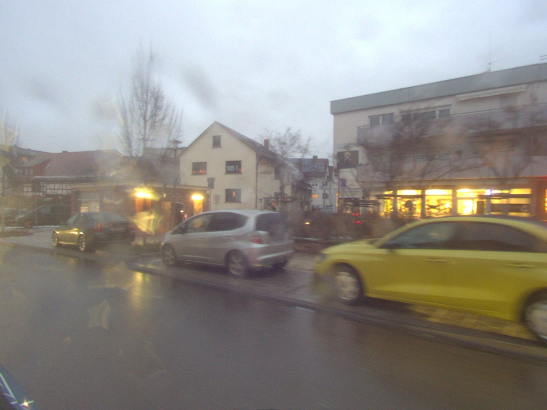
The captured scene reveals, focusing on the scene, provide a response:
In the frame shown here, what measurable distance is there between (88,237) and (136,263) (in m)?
3.29

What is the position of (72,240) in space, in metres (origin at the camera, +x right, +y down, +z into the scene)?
(-7.52, 1.27, 12.71)

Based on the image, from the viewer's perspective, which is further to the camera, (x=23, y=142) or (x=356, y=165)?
(x=356, y=165)

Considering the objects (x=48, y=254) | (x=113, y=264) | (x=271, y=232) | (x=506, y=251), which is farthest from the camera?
(x=48, y=254)

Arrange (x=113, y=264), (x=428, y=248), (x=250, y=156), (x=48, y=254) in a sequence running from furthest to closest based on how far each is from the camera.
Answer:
1. (x=250, y=156)
2. (x=48, y=254)
3. (x=113, y=264)
4. (x=428, y=248)

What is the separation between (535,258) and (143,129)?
454 inches

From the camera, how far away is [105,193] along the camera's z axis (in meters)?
19.7

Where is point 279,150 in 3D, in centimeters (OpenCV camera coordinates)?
(20, -199, 1271)

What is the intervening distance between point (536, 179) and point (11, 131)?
31438 mm

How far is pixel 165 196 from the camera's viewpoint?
20137 mm

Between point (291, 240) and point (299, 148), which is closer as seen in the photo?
point (291, 240)

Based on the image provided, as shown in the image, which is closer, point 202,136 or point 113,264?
point 113,264

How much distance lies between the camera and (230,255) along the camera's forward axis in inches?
302

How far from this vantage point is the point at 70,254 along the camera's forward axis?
40.0 feet

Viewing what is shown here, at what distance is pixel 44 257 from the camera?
11.4 meters

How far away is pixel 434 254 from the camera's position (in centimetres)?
457

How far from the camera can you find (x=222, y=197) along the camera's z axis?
109ft

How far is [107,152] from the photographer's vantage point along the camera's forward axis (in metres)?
53.4

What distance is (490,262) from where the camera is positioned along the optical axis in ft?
13.6

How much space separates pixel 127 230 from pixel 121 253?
7.60 feet

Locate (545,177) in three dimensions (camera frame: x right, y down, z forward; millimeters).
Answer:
(15514, -1531, 19627)

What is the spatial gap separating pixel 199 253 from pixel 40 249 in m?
9.36

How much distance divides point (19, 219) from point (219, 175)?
1637cm
